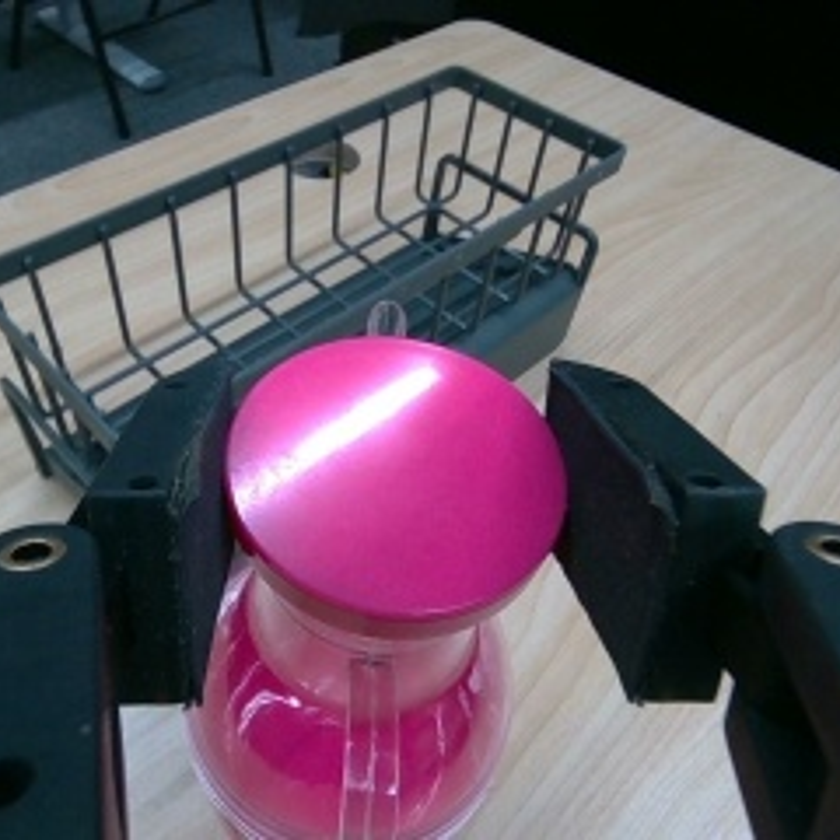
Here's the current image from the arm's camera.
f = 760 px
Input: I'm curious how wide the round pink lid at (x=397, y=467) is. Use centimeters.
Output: Probably around 3.9 cm.
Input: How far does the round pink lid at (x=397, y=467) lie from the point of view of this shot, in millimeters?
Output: About 86 mm from the camera.
